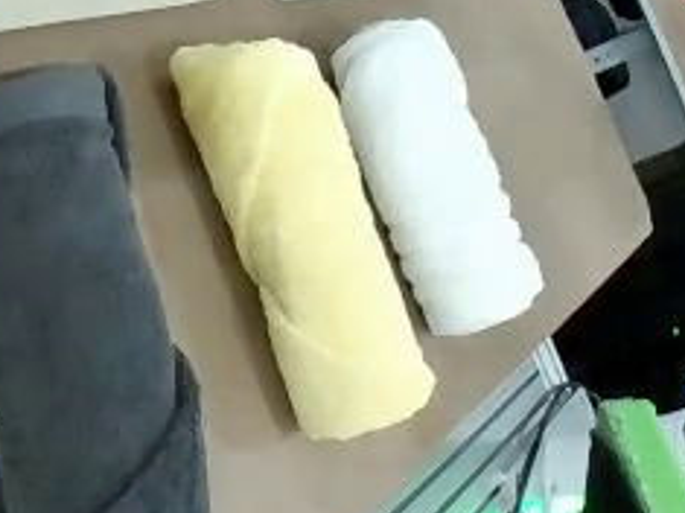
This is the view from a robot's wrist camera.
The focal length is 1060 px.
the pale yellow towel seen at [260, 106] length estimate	21.2 centimetres
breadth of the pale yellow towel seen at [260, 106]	7.2 centimetres
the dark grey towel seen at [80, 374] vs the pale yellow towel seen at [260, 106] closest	the dark grey towel
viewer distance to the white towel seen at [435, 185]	66.1 centimetres
